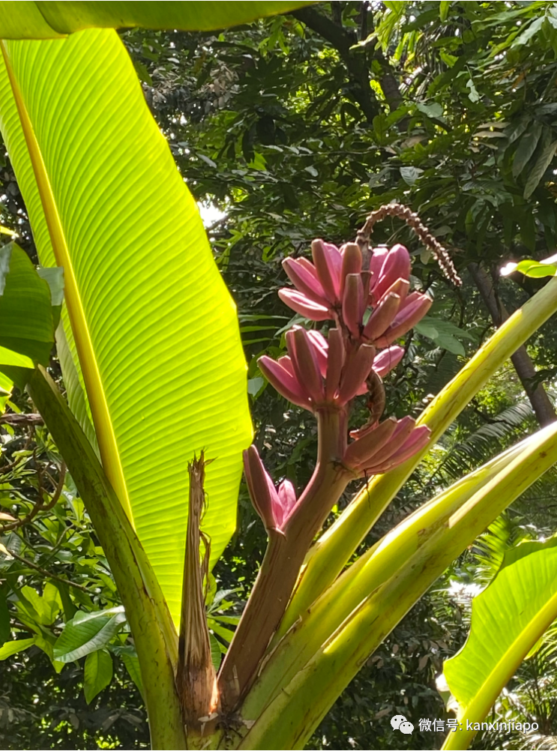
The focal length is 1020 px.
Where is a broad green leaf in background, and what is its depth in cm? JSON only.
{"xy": [88, 633], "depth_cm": 175.3}
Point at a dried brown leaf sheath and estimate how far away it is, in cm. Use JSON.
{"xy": [194, 618], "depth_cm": 104.0}
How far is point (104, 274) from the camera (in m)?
1.22
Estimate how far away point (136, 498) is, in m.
1.27
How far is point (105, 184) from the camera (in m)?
1.21
